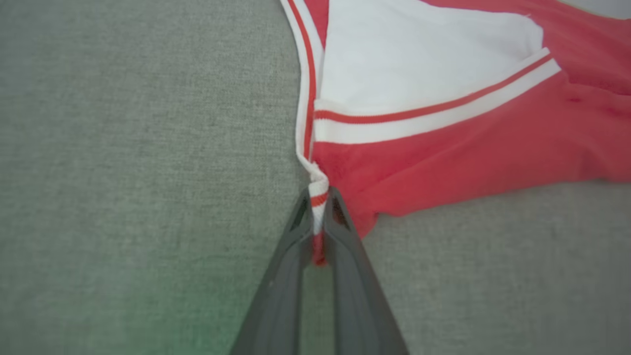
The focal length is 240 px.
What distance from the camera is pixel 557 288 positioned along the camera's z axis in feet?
0.366

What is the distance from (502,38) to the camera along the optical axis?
154 mm

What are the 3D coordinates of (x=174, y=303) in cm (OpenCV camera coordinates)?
(-5.3, 4.3, 8.7)

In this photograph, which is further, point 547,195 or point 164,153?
point 547,195

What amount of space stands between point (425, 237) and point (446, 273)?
0.018 metres

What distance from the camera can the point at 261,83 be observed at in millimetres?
121

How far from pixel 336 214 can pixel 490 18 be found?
18.6cm

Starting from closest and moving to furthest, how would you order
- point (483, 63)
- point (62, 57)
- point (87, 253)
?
1. point (87, 253)
2. point (62, 57)
3. point (483, 63)

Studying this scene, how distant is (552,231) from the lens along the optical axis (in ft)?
0.392

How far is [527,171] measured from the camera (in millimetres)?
124

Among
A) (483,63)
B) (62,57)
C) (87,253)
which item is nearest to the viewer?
(87,253)

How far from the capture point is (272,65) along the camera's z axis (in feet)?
0.413

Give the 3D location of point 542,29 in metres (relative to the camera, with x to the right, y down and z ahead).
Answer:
(0.166, -0.117, 0.165)

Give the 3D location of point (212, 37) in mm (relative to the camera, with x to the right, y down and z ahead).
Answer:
(-57, -83, 128)

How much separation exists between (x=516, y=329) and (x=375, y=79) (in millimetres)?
139

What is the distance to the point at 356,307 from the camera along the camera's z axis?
5.9cm

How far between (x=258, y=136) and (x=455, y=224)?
101 mm

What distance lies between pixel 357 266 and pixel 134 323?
84 millimetres

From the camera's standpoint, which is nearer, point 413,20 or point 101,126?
point 101,126

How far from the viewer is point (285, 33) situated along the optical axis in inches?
5.38

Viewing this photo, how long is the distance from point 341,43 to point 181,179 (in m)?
0.113

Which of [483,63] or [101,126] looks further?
[483,63]

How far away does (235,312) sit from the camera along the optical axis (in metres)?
0.090
